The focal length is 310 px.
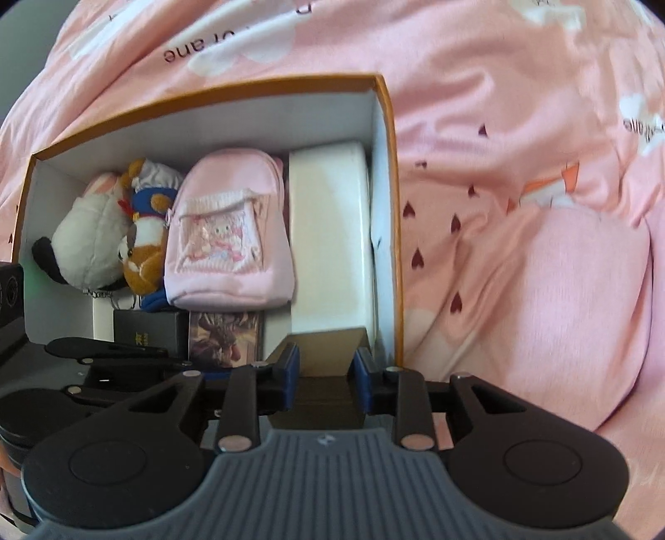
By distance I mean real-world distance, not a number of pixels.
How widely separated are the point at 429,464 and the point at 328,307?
152 millimetres

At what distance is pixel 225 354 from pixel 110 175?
0.588 feet

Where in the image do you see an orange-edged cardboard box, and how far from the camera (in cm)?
[389,137], 14.3 cm

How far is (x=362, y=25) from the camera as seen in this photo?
209 mm

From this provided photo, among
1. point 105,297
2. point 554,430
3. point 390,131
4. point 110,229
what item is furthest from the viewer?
point 105,297

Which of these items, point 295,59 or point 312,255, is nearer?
point 312,255

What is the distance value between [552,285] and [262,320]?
193 millimetres

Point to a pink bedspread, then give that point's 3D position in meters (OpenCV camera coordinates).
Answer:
(520,187), at (0.148, -0.071, 0.199)

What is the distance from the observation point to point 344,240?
0.671 ft

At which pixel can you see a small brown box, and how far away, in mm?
(328, 386), 126 mm

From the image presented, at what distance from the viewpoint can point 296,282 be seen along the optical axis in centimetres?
20.1

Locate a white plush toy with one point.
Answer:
[89, 241]

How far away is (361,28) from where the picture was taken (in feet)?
0.692

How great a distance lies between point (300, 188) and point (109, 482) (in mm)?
202

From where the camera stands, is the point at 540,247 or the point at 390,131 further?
the point at 540,247

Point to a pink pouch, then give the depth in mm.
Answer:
[227, 233], 197 mm

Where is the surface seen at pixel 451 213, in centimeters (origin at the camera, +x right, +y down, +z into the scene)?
(9.2, -4.9, 21.4)

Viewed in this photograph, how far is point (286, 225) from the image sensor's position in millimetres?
206

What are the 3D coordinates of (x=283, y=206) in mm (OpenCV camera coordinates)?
(-29, -50, 205)

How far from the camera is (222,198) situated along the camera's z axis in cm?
19.8

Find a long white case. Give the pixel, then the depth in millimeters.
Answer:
[331,233], 206 millimeters

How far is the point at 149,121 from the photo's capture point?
16.7cm

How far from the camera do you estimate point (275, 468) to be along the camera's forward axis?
0.157 feet
